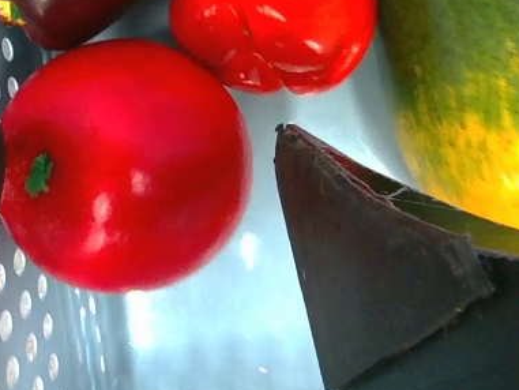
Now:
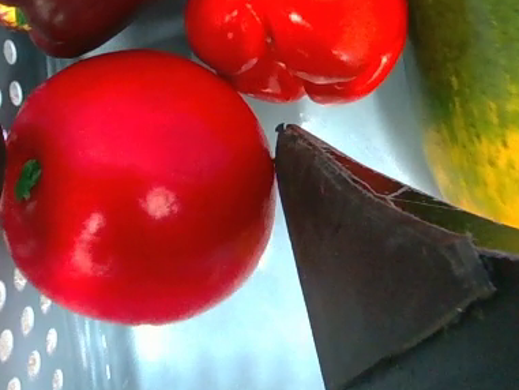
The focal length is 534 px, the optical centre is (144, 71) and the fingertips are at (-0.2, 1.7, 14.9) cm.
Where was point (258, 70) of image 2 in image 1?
[237, 61]
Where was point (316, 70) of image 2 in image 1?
[291, 60]
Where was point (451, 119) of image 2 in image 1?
[416, 105]
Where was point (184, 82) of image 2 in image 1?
[171, 70]
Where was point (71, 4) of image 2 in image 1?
out of view
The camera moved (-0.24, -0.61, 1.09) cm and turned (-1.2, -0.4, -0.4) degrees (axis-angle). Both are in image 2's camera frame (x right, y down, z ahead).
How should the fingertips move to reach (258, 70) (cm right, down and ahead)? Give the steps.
In image 1: (237, 61)
Lens distortion: small
With the camera's turn undone = (237, 61) rotated by (1.2, 0.4, 0.4) degrees = (241, 50)
Shift in y = 50 - 70 = -20 px
Pixels from centre = 50 - 71 = -21 px
Depth = (focal length * move down - pixels from centre * move ahead) / shift = (534 * (-0.61) - (-21) * 1.09) / (-20) = (-325.74 - (-22.89)) / (-20) = -302.85 / (-20) = 15.1 cm
Right of the camera = (x - centre x) * depth / focal length = (258 - 144) * 15.1 / 534 = 3.2 cm
Down from the camera = (y - centre y) * depth / focal length = (70 - 71) * 15.1 / 534 = 0.0 cm
Offset = (right, down, depth) - fingertips = (3.2, 0.0, 15.1) - (-0.2, 1.7, 14.9) = (3.4, -1.7, 0.2) cm
Between the fingers? maybe
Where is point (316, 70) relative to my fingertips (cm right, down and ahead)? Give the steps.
In image 1: (291, 60)
Lens distortion: small
With the camera's turn undone = (291, 60) rotated by (1.2, 0.4, 0.4) degrees = (295, 50)
Shift in x = 295 - 316 = -21 px
Pixels from centre = 295 - 144 = 151 px
Depth = (focal length * move right - pixels from centre * move ahead) / shift = (534 * (-0.24) - 151 * 1.09) / (-21) = (-128.16 - 164.59) / (-21) = -292.75 / (-21) = 13.9 cm
Right of the camera = (x - centre x) * depth / focal length = (316 - 144) * 13.9 / 534 = 4.5 cm
Down from the camera = (y - centre y) * depth / focal length = (70 - 71) * 13.9 / 534 = 0.0 cm
Offset = (right, down, depth) - fingertips = (4.5, 0.0, 13.9) - (-0.2, 1.7, 14.9) = (4.7, -1.7, -1.0) cm
Between the fingers? no
